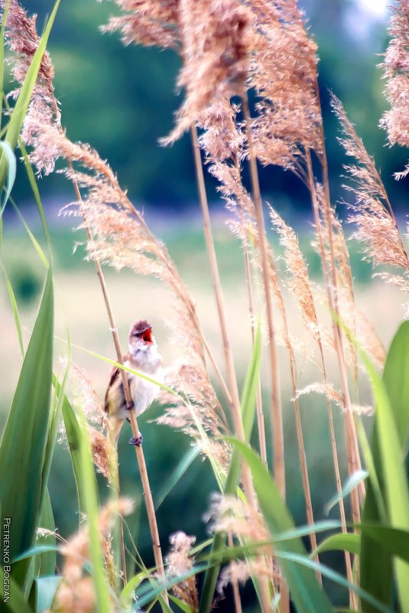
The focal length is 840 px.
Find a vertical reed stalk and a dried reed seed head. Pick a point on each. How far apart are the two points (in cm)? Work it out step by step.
Vertical reed stalk: pixel (342, 363), depth ~ 110.8 cm
Dried reed seed head: pixel (123, 231), depth ~ 98.3 cm
Difference across the image ~ 32.0 cm
Depth difference = 110.8 - 98.3 = 12.5 cm
Total distance = sqrt(difference across the image**2 + depth difference**2) = sqrt(32.0**2 + 12.5**2) = 34.4 cm
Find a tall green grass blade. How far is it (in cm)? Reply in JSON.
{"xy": [233, 467], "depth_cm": 92.2}
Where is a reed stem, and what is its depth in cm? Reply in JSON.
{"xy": [128, 396], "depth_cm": 121.3}
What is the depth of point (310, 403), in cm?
168.1
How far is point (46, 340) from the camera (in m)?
0.92
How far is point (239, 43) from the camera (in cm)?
87.8
